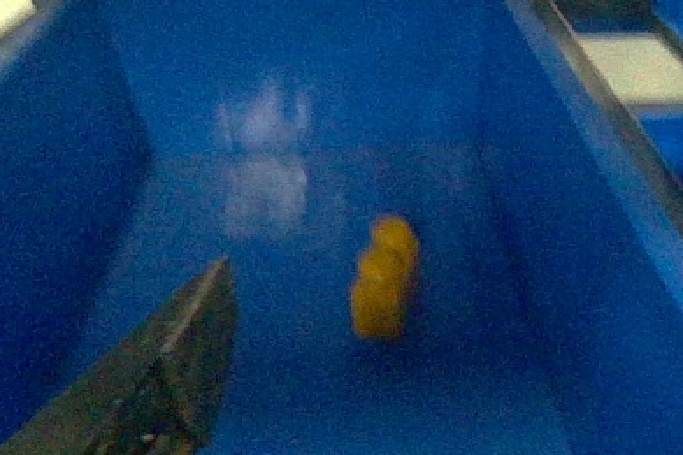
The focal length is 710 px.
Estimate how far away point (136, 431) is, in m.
0.074
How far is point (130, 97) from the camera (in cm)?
60.8
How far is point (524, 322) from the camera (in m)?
0.478
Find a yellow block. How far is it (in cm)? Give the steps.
Location: (383, 276)
Edges: (371, 338), (401, 219)
Size in pixels = √((401 − 371)² + (338 − 219)²) = 123 px
Actual size ≈ 7.9 cm
Depth = focal length × actual size ÷ size in pixels = 710 × 7.9 ÷ 123 = 45.6 cm
